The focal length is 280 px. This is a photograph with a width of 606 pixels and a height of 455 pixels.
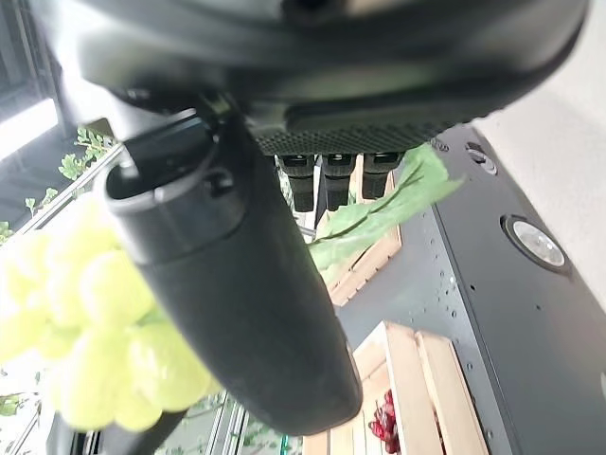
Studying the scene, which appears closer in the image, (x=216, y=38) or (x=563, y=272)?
(x=216, y=38)

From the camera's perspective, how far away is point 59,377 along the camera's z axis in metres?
0.107

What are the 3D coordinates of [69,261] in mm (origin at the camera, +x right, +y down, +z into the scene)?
(-89, 11, 109)

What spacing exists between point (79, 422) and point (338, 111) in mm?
142

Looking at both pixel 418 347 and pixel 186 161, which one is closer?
pixel 186 161

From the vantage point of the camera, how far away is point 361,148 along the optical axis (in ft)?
0.282

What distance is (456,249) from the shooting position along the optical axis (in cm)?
59.4

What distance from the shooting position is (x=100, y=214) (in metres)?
0.113

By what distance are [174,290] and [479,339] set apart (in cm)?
53.6

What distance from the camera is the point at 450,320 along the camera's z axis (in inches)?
20.73

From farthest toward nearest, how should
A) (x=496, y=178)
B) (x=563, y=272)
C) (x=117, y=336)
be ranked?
(x=496, y=178) > (x=563, y=272) > (x=117, y=336)

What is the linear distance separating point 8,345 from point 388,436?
0.532m

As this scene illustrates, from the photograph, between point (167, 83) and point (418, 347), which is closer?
point (167, 83)

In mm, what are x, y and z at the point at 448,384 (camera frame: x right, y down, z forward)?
(224, 231, 433)

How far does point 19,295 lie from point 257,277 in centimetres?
11.8

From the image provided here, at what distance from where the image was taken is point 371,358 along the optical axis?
1.783 feet

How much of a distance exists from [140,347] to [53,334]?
3.8 centimetres

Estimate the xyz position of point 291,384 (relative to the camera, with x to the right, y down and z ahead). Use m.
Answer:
(-0.003, 0.037, 0.069)

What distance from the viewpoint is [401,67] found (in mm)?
44

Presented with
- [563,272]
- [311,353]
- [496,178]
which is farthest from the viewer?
[496,178]

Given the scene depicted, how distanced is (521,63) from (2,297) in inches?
6.85

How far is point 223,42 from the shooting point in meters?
0.041

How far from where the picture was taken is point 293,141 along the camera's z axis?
0.083 metres
